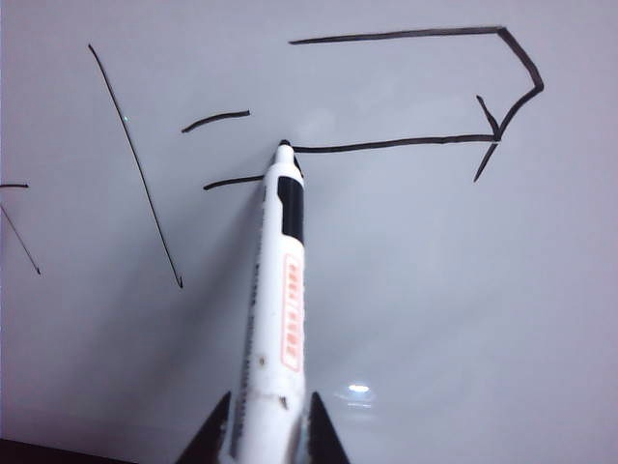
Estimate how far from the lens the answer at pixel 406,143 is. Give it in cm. 16.3 cm
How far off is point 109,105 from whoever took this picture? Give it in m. 0.184 m
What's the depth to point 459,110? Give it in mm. 152 mm
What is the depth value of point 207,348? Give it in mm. 273 mm
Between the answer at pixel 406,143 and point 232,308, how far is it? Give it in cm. 13.7 cm
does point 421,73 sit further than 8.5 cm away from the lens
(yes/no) yes
